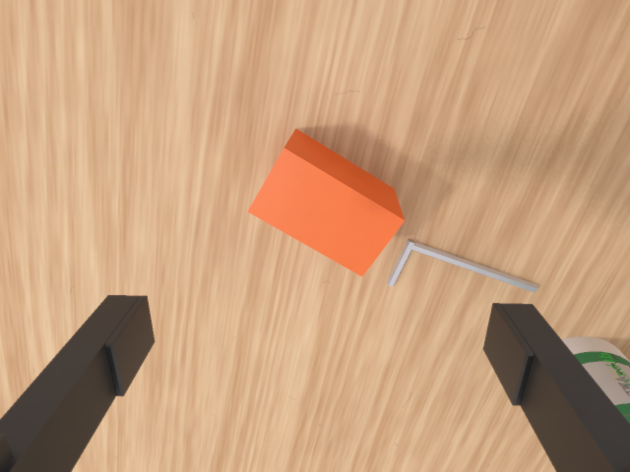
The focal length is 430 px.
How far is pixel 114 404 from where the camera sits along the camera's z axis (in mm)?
333

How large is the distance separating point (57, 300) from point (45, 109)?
13.0 cm

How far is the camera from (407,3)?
21.0cm

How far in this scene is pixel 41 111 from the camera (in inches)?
9.59

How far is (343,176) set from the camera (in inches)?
8.18

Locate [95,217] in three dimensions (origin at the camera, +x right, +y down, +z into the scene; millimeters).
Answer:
(-136, -11, 269)

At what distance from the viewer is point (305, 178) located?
19.8cm

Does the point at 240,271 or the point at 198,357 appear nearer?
the point at 240,271

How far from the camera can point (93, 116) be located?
9.56 inches

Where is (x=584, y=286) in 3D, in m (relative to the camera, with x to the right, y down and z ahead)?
(0.166, 0.031, 0.265)

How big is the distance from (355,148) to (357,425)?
0.209m

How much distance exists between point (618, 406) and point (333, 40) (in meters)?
0.242

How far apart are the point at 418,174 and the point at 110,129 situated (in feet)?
0.580

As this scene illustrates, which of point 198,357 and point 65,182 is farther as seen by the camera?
point 198,357

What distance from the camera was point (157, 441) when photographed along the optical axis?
0.346 m

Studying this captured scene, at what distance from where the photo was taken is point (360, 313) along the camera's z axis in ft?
0.932

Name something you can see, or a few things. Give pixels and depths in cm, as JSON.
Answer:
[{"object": "hex key", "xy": [456, 262], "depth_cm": 25.9}, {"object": "block", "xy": [329, 204], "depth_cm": 20.2}]

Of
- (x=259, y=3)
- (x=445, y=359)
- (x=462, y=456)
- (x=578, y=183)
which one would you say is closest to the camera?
(x=259, y=3)
